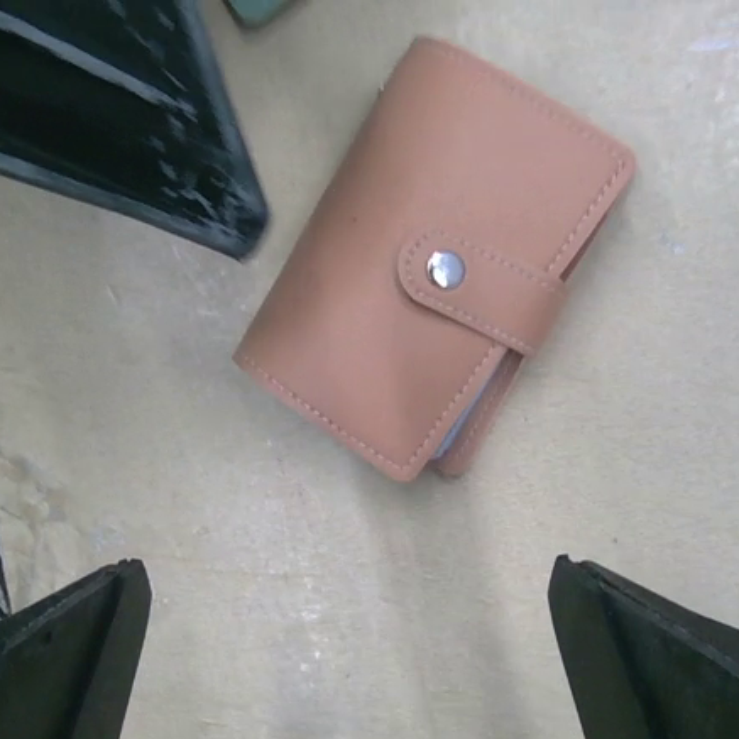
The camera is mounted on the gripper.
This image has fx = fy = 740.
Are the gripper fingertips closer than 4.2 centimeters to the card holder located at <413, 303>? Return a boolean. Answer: false
